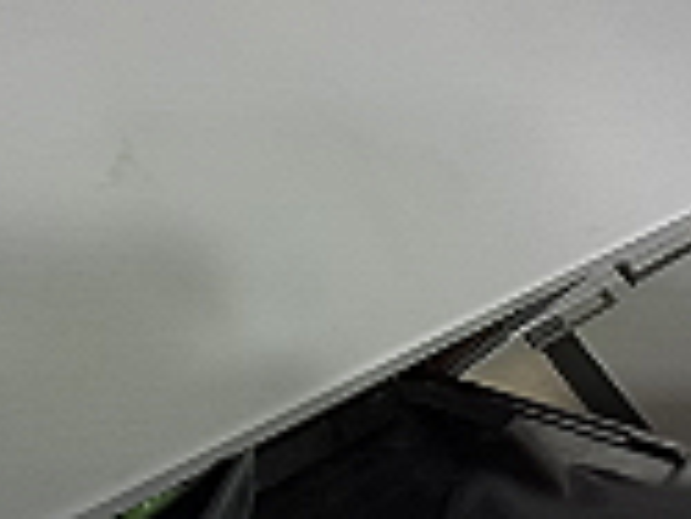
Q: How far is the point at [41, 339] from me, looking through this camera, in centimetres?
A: The point at [41, 339] sits about 15.8 cm away.
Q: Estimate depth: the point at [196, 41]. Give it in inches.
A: The depth is 10.0 in.
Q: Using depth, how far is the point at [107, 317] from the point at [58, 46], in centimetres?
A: My estimate is 13.9 cm.
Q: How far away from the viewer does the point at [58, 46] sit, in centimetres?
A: Roughly 22.4 cm.
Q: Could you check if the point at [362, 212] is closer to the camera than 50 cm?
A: yes
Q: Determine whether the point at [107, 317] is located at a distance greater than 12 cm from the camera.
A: yes
